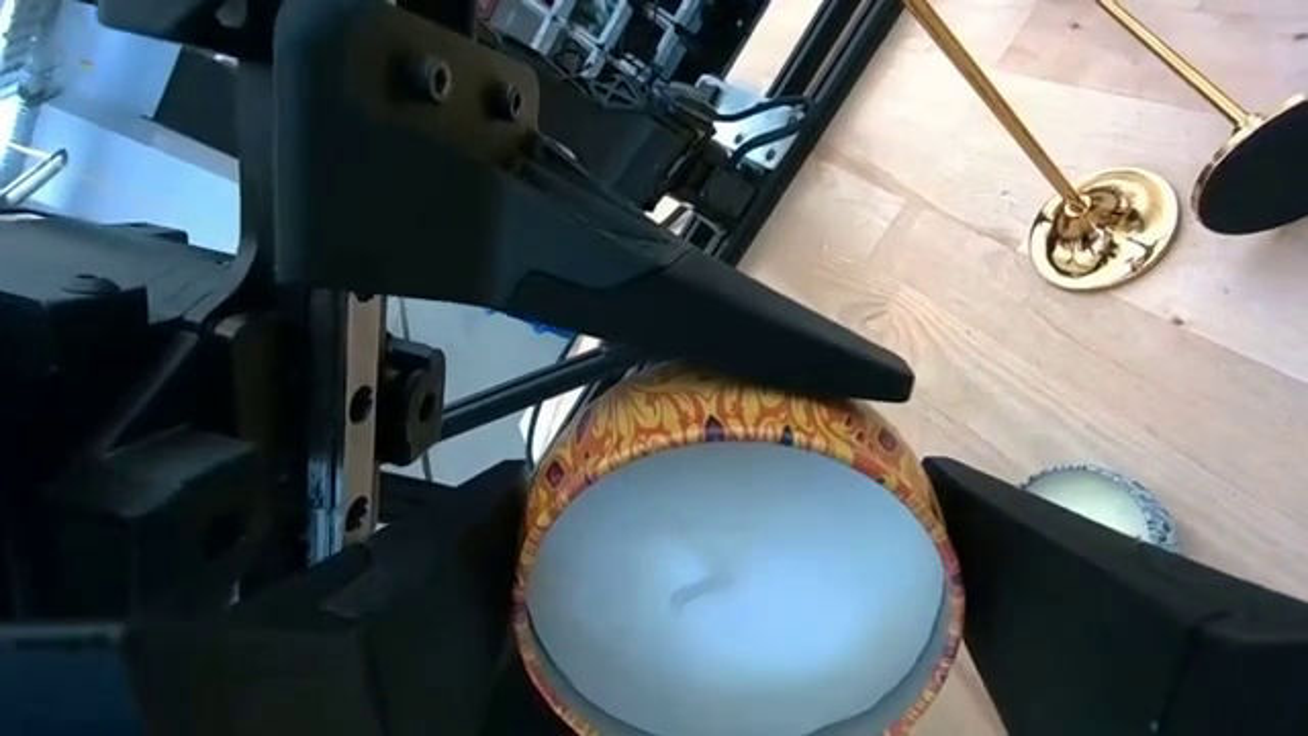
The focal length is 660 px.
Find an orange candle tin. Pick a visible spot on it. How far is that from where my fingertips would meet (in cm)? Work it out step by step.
Where the fingertips would meet: at (722, 485), depth ≈ 10.9 cm
Orange candle tin: at (734, 563), depth ≈ 9.0 cm
Forward = object depth − fingertip depth = 9.0 − 10.9 = -1.9 cm
Right of the fingertips ≈ 0.0 cm
Down from the fingertips ≈ 0.7 cm
Distance = √(forward² + right² + down²) = √((-1.9)² + 0.0² + 0.7²) = 2.0 cm
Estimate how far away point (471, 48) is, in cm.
8.6
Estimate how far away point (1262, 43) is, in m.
0.309
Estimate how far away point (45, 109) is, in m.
3.530
